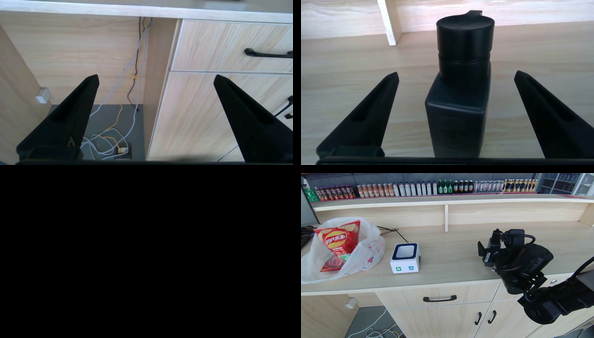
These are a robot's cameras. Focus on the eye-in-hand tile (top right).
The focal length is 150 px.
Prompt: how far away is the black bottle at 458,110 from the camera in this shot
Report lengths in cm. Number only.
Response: 8.1

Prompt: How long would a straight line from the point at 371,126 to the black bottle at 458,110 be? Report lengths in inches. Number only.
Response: 1.8

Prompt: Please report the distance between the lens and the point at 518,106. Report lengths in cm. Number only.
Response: 20.3

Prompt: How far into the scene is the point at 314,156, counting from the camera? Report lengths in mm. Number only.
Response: 163

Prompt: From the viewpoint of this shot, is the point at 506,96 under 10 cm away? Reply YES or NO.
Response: NO

